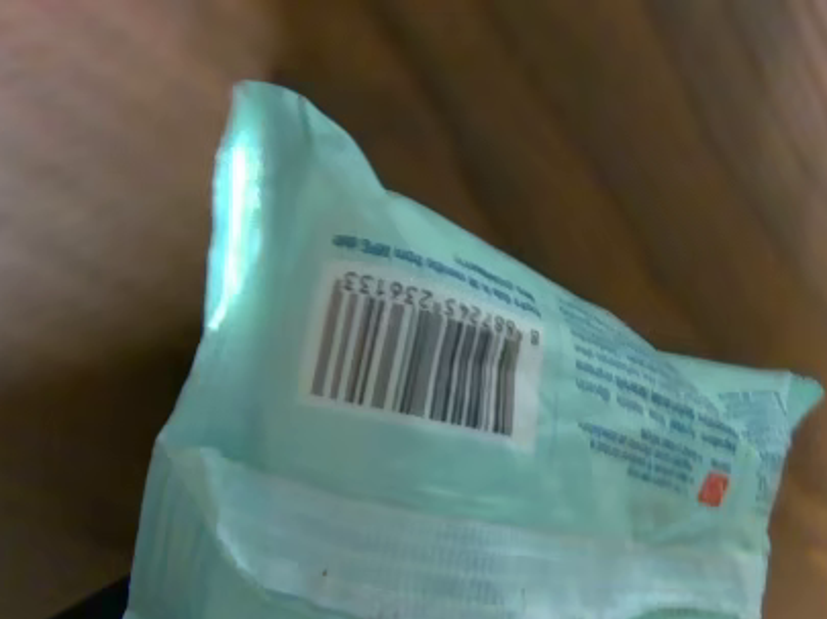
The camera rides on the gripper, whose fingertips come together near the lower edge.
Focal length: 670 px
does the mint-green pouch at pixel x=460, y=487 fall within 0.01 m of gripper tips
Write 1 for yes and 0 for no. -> 0
